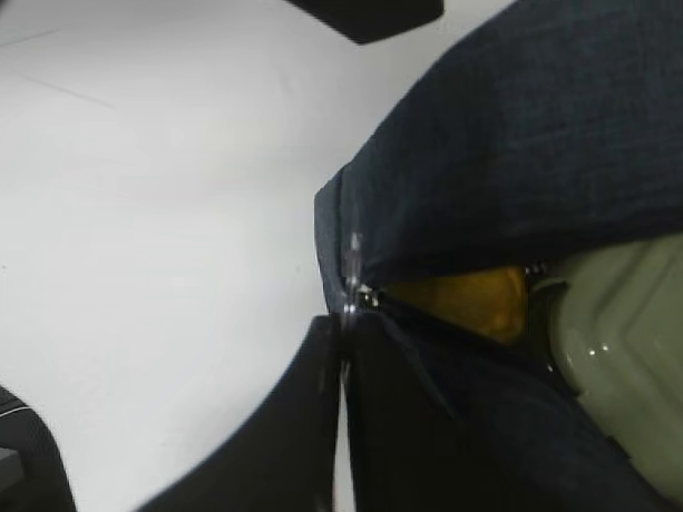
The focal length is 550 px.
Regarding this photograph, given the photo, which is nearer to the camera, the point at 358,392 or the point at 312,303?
the point at 358,392

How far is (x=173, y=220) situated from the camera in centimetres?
27.8

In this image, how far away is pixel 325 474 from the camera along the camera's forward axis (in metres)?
0.066

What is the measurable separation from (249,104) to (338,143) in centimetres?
5.4

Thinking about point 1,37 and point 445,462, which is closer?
point 445,462

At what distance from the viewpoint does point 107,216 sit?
10.78 inches

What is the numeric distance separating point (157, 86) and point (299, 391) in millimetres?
256

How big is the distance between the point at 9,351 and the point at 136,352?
55mm

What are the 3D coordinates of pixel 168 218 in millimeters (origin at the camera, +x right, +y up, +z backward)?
(-87, 19, -278)

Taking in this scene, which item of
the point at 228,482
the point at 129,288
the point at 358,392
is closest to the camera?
the point at 228,482

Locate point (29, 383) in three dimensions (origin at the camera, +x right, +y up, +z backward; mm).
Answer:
(-140, -57, -252)

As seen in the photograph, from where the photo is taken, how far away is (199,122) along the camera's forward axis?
295 mm

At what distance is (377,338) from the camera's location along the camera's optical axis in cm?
10.4

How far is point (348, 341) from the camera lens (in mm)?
105

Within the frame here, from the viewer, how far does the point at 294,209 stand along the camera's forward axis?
0.289 m

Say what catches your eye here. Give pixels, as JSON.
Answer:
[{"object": "yellow pear", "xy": [460, 299]}, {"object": "metal zipper ring", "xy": [353, 294]}, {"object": "sage-green lunch box lid", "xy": [626, 337]}]

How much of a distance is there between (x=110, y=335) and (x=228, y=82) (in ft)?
0.485

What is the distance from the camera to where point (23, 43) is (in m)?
0.293
